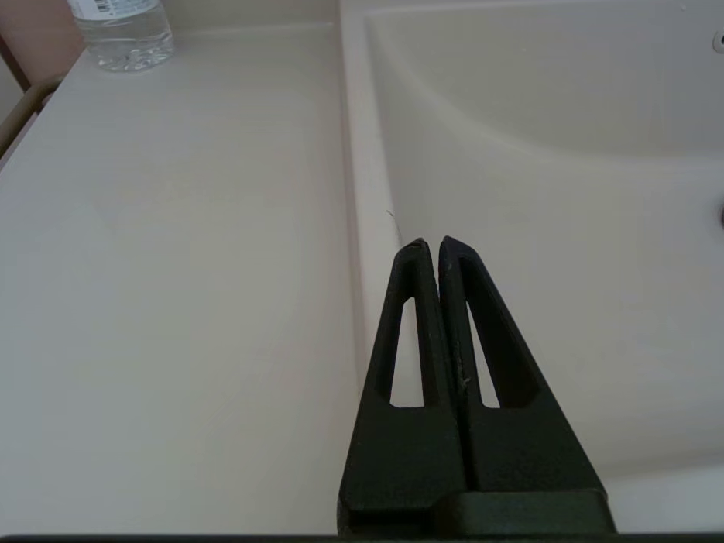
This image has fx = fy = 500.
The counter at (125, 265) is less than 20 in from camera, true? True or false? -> True
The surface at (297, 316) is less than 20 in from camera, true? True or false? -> True
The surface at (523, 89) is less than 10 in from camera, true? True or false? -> False
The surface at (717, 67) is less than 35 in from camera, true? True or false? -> True
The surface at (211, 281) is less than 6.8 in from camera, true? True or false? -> False
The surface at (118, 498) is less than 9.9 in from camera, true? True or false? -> True
